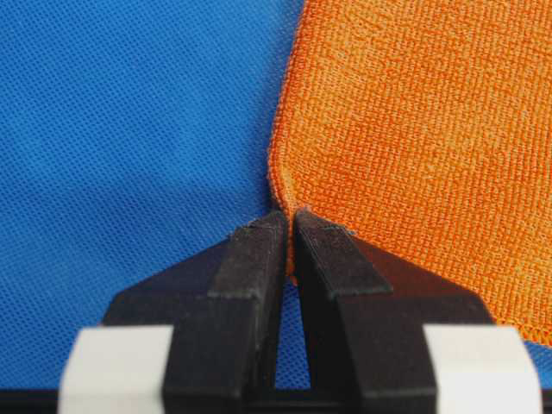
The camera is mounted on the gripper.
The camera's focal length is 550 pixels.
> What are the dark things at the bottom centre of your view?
your gripper's fingers
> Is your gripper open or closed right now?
Your gripper is closed, with its fingers pinched together.
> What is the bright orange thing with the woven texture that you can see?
a piece of cloth
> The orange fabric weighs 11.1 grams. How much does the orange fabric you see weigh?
11.1 grams
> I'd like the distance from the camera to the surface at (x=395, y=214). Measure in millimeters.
163
